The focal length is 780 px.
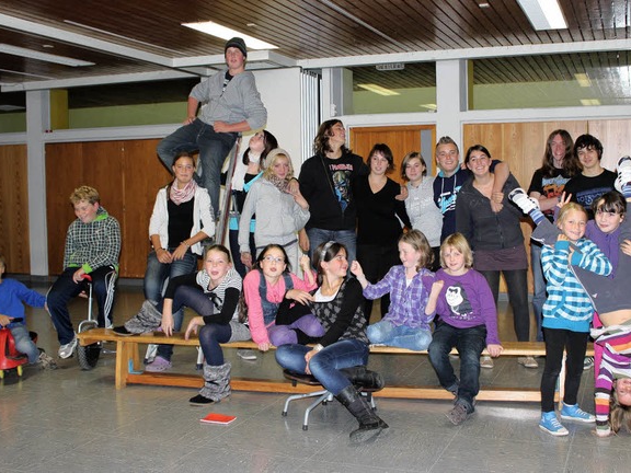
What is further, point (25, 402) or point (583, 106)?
point (583, 106)

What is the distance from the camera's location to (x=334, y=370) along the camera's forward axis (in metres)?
4.51

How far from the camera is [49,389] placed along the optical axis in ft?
18.6

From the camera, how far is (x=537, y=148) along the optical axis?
9610mm

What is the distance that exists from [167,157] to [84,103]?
6689 millimetres

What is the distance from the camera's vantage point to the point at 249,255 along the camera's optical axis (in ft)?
20.3

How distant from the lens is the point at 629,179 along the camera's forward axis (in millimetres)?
4622

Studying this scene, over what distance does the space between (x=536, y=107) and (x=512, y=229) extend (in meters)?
4.36

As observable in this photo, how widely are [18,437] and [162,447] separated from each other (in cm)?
91

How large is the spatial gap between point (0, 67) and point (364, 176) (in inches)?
240

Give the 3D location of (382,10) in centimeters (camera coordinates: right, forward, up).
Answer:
(63, 728, 210)

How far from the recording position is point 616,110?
922 cm

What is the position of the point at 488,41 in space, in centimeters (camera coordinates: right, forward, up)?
(195, 885, 221)

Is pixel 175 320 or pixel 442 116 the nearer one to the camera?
pixel 175 320

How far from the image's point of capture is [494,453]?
408 cm

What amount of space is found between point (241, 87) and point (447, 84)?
4482 mm

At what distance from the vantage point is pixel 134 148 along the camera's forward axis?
38.5 ft

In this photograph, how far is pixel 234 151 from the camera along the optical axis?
6410mm

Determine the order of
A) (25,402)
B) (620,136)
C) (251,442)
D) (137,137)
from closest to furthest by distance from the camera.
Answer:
(251,442), (25,402), (620,136), (137,137)

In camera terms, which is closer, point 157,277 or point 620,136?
point 157,277

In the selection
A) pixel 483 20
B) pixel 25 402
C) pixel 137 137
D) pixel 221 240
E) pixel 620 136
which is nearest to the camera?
pixel 25 402

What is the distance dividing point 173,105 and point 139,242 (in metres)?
2.10

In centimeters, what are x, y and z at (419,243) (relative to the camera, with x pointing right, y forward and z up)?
(67, 507, -5)
